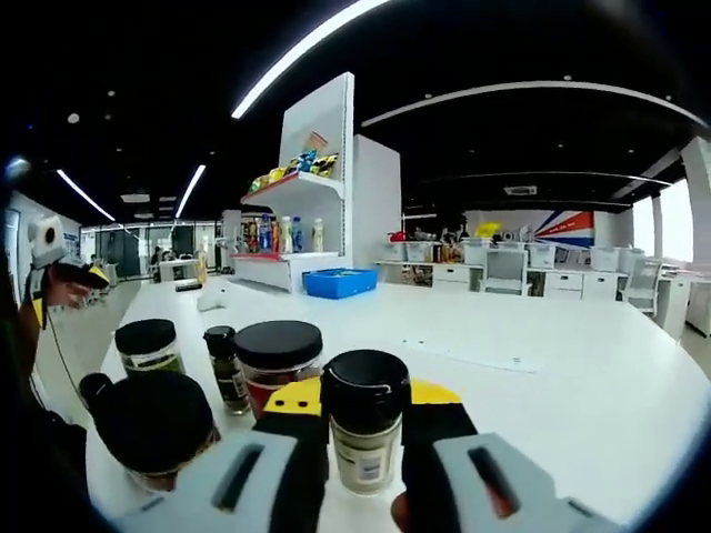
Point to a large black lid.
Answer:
(152,422)

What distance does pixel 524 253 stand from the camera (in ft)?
5.785

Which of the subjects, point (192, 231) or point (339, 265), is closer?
point (339, 265)

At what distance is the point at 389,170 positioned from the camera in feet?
11.358

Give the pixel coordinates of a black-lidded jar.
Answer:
[148,347]

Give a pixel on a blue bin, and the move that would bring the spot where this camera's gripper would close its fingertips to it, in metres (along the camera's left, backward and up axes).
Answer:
[341, 282], offset (0.106, -0.753, -0.002)

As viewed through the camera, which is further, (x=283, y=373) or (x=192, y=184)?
(x=192, y=184)

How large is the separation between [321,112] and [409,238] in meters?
1.961

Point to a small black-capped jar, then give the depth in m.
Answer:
[366,433], 0.086 m

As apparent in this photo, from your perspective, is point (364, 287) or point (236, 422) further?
point (364, 287)

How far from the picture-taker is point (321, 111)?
49.68 inches

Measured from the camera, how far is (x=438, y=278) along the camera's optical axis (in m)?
2.369

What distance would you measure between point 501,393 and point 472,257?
82.38 inches

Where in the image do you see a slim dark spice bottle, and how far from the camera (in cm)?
(227, 366), 21.5 cm

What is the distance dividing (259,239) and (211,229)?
5.931 meters

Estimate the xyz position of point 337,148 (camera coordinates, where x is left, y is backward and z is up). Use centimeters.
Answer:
(16.9, -120.5, 67.7)

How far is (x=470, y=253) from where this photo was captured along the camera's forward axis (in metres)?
2.149

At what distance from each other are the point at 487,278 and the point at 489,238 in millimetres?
394

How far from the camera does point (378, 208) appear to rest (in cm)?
328.0

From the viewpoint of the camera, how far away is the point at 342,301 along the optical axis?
84.4cm

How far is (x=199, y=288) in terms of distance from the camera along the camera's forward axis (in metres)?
1.045

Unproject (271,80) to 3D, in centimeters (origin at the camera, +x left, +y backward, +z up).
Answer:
(89.6, -154.6, 176.0)
